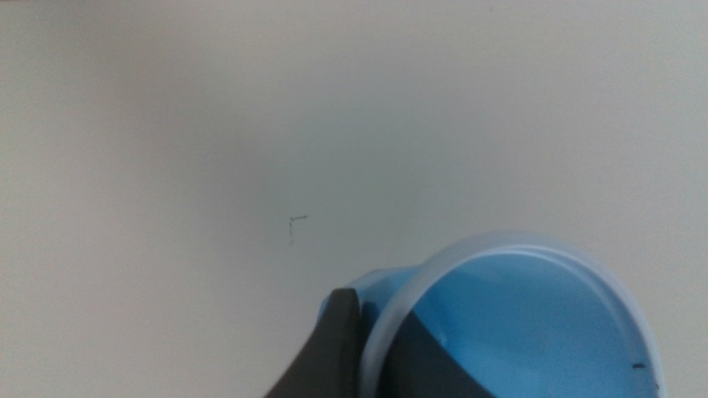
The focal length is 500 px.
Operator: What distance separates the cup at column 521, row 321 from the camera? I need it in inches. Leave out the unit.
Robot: 6.1
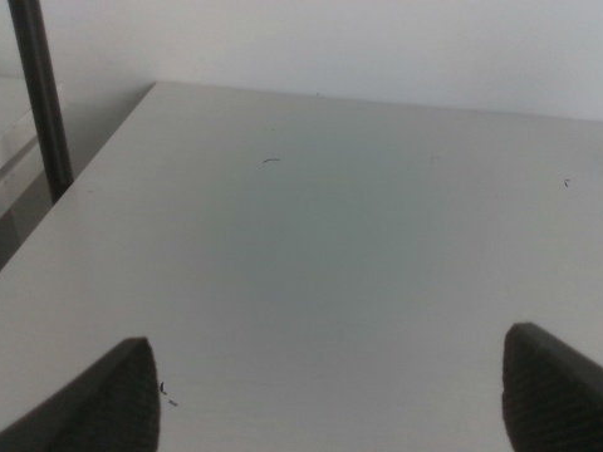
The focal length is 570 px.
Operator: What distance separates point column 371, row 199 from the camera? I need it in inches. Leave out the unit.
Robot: 17.9
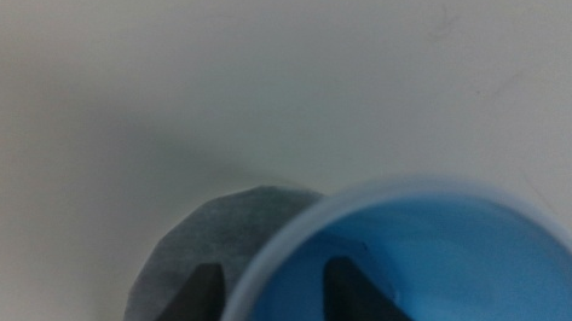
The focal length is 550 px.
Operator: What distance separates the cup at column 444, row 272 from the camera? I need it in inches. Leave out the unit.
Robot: 6.9
